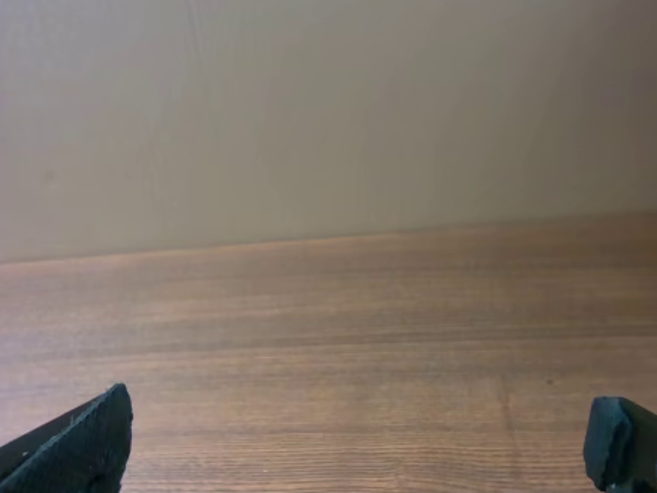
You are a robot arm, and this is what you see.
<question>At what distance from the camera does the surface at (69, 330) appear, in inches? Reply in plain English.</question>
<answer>The depth is 20.6 inches.</answer>
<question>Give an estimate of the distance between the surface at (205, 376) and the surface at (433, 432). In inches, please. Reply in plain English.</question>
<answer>approx 7.8 inches</answer>
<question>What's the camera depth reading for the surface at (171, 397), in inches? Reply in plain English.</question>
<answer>That's 15.8 inches.</answer>
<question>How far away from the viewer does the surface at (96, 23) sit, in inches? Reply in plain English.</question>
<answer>Roughly 21.9 inches.</answer>
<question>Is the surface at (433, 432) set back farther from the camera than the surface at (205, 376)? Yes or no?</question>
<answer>No</answer>
